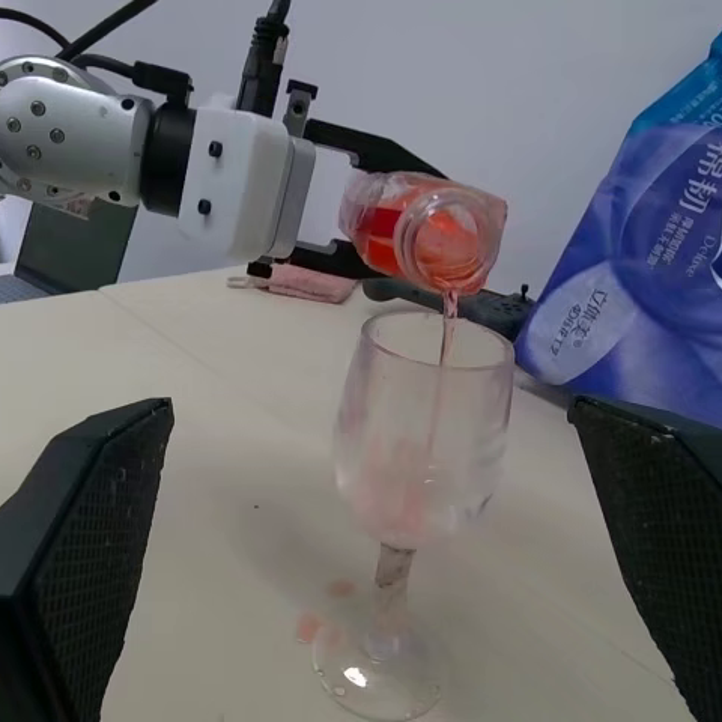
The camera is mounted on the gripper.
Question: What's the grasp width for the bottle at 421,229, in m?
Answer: roughly 0.041 m

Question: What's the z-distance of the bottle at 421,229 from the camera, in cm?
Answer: Depth: 21.9 cm.

